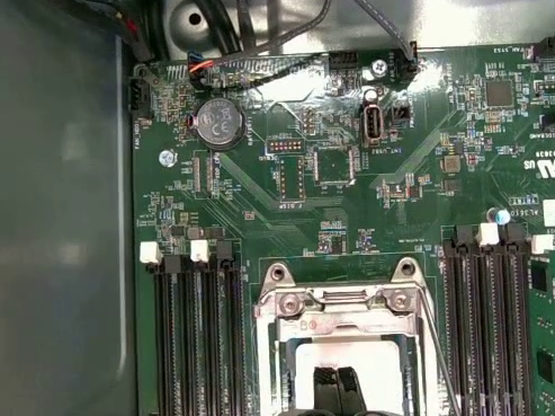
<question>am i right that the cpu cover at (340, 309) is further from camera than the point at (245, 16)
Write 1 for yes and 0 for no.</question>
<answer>0</answer>
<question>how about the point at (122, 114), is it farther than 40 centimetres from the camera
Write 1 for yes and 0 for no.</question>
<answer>0</answer>
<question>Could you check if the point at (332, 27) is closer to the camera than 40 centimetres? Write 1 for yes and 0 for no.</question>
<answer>1</answer>
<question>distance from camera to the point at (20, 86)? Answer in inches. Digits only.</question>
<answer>5.2</answer>
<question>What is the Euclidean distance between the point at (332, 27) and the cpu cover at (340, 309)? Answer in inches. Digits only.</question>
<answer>5.1</answer>
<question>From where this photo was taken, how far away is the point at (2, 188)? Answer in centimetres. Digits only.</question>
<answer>12.4</answer>
